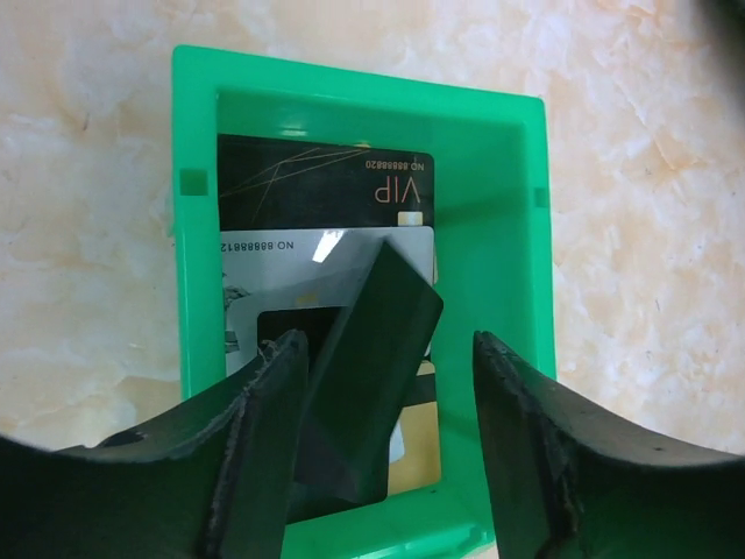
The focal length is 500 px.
Is the gap between the fingertips and the green bin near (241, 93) smaller than 13 cm?
Yes
